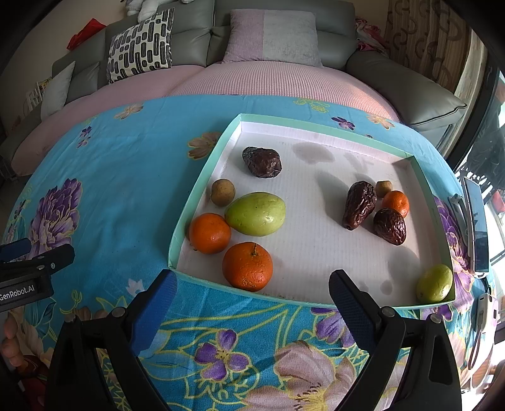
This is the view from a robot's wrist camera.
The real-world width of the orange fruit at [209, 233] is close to 3.5 centimetres.
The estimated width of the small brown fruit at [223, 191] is 2.4 centimetres.
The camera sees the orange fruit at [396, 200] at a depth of 17.1 centimetres.
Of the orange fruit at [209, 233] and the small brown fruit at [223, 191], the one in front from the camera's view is the orange fruit.
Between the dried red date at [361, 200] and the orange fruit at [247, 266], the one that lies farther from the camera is the dried red date.
